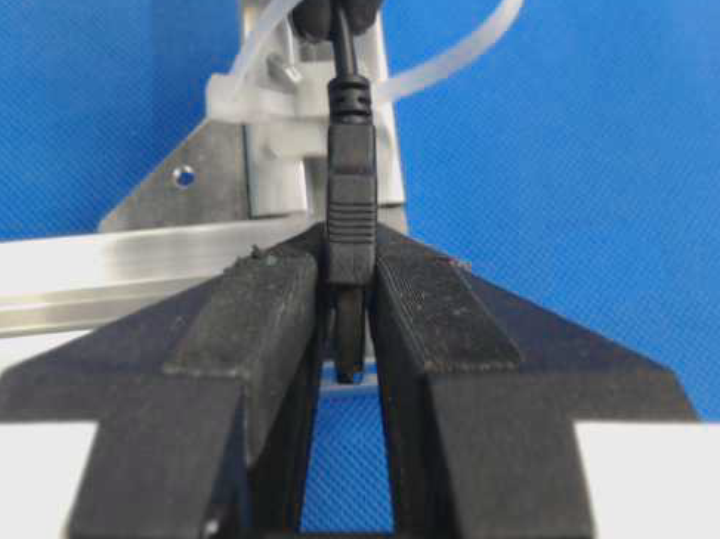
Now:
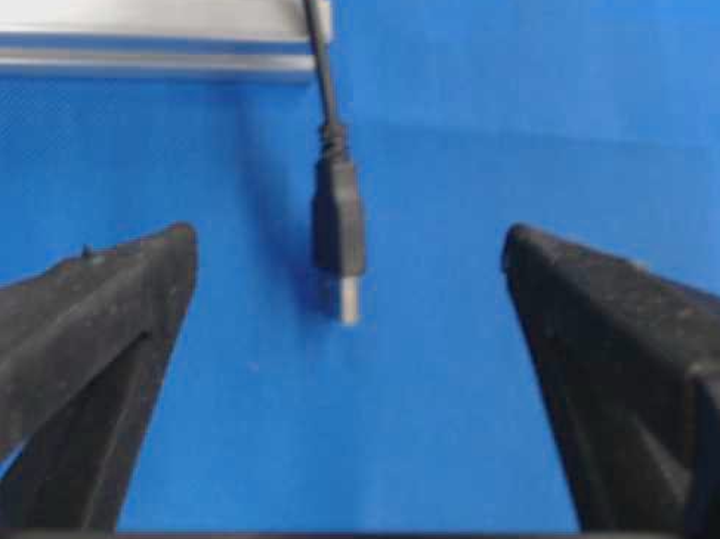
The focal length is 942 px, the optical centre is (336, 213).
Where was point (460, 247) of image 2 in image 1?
out of view
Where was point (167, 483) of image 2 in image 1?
out of view
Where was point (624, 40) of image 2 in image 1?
out of view
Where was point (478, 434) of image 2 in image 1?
out of view
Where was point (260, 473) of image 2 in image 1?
out of view
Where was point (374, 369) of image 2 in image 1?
out of view
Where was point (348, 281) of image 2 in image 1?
out of view
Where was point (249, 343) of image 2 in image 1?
out of view
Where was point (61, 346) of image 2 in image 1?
on the gripper
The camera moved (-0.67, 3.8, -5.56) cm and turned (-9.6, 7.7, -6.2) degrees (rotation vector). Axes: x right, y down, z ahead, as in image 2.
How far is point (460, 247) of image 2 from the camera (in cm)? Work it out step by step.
Same point in image 1: out of view, so can't triangulate
Depth ≈ 24.7 cm
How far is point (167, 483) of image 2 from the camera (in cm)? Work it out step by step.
Same point in image 1: out of view, so can't triangulate
Depth ≈ 22.0 cm
